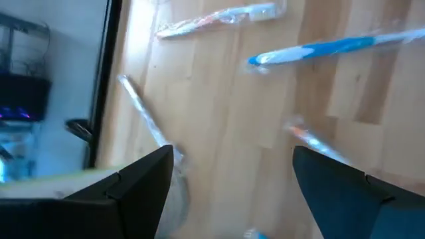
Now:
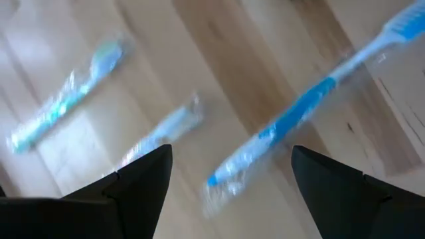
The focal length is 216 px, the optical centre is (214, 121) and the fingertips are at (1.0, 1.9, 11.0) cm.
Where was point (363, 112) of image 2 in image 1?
[373, 71]
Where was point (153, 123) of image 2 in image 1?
[246, 3]
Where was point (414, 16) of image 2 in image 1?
out of view
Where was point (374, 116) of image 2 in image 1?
[378, 77]
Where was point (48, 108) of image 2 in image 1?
out of view
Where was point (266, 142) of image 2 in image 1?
[302, 54]
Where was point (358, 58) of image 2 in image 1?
[402, 35]
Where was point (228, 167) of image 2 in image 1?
[267, 57]
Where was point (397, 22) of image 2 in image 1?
out of view
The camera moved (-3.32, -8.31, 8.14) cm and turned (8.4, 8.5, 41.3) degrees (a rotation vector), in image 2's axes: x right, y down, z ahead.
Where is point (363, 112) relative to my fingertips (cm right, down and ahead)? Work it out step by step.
In image 1: (373, 71)
Lens distortion: small
Corrected for the turn = (373, 71) rotated by (-8.4, -8.5, -41.3) degrees = (273, 33)
Shift in x = 273 - 363 = -90 px
Pixels from centre = 273 - 214 = 59 px
Depth = (focal length * move right - pixels from centre * move ahead) / shift = (216 * (-3.32) - 59 * 8.14) / (-90) = (-717.12 - 480.26) / (-90) = -1197.38 / (-90) = 13.3 cm
Right of the camera = (x - centre x) * depth / focal length = (363 - 214) * 13.3 / 216 = 9.2 cm
Down from the camera = (y - centre y) * depth / focal length = (112 - 121) * 13.3 / 216 = -0.6 cm
Offset = (right, down, depth) - fingertips = (9.2, -0.6, 13.3) - (1.0, 1.9, 11.0) = (8.2, -2.5, 2.3) cm
Between the fingers? no
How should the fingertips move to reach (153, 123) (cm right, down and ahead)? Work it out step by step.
In image 1: (246, 3)
Lens distortion: small
Corrected for the turn = (246, 3) rotated by (-8.4, -8.5, -41.3) degrees = (145, 56)
Shift in y = 56 - 123 = -67 px
Pixels from centre = 56 - 121 = -65 px
Depth = (focal length * move down - pixels from centre * move ahead) / shift = (216 * (-8.31) - (-65) * 8.14) / (-67) = (-1794.96 - (-529.1)) / (-67) = -1265.86 / (-67) = 18.9 cm
Right of the camera = (x - centre x) * depth / focal length = (153 - 214) * 18.9 / 216 = -5.3 cm
Down from the camera = (y - centre y) * depth / focal length = (123 - 121) * 18.9 / 216 = 0.2 cm
Offset = (right, down, depth) - fingertips = (-5.3, 0.2, 18.9) - (1.0, 1.9, 11.0) = (-6.3, -1.7, 7.9) cm
Between the fingers? no
